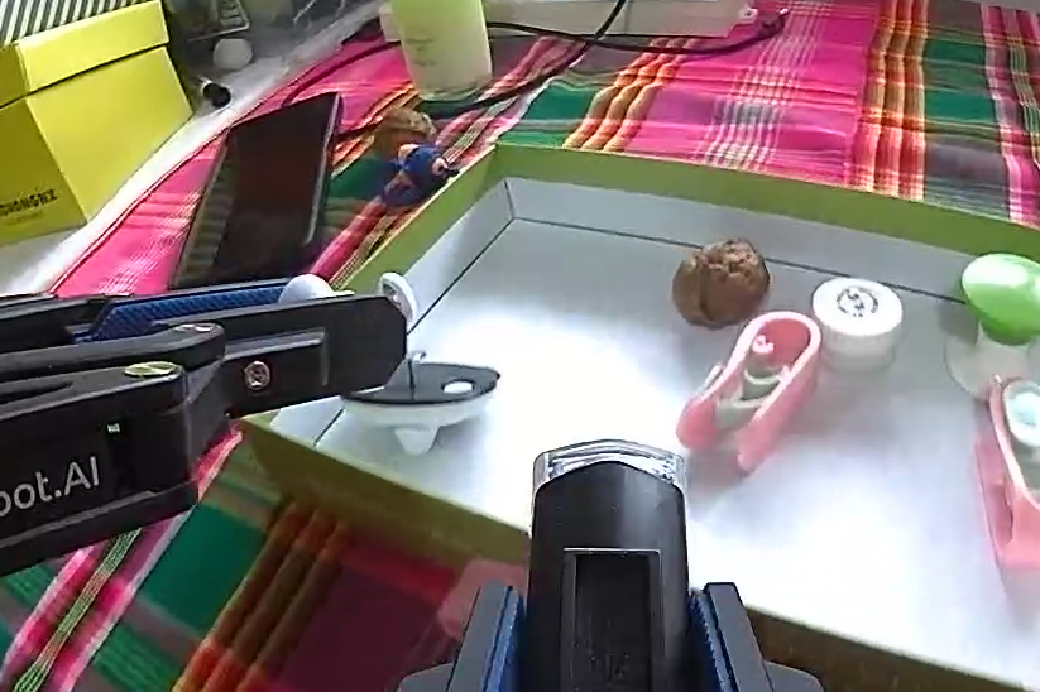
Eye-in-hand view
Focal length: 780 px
which farther the walnut seen at column 719, row 287 vs the shallow green-rimmed box seen at column 853, row 543	The walnut
the walnut seen at column 719, row 287 real width	1.2 inches
